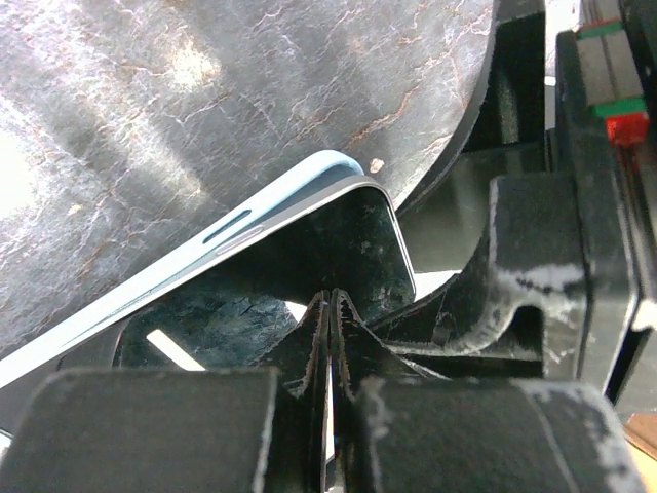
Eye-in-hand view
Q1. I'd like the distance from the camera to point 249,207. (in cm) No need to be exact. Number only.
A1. 14

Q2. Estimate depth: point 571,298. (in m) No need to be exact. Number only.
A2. 0.05

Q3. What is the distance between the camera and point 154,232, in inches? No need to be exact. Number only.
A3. 5

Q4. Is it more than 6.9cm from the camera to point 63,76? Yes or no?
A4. yes

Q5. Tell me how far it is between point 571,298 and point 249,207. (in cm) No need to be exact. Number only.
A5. 11

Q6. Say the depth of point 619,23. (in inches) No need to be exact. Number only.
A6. 3

